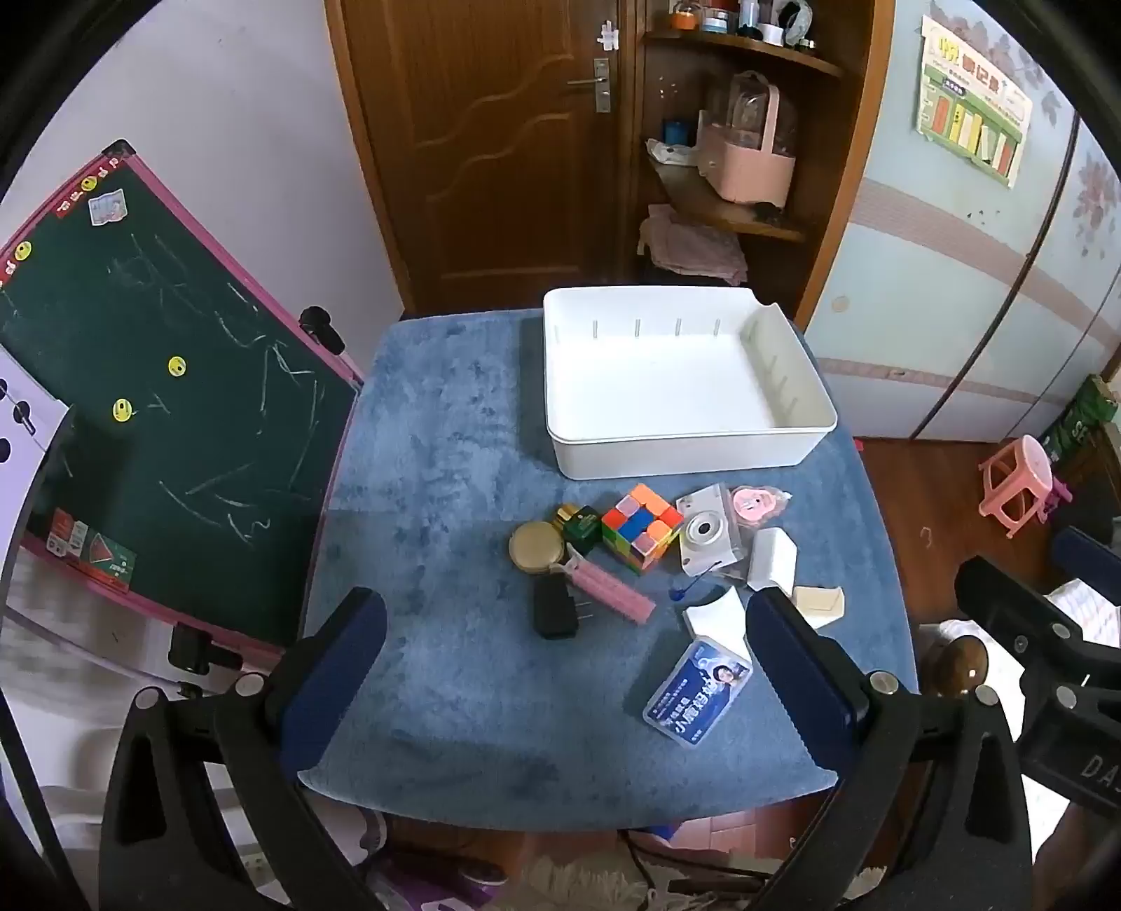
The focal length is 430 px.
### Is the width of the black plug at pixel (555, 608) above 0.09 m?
no

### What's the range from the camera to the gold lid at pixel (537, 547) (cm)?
40.8 cm

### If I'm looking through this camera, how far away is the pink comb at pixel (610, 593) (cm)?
37.6 cm

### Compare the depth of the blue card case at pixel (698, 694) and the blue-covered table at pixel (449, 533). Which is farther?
the blue-covered table

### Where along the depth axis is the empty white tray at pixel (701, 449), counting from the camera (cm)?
41.2 cm

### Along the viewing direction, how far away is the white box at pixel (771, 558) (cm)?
35.6 cm

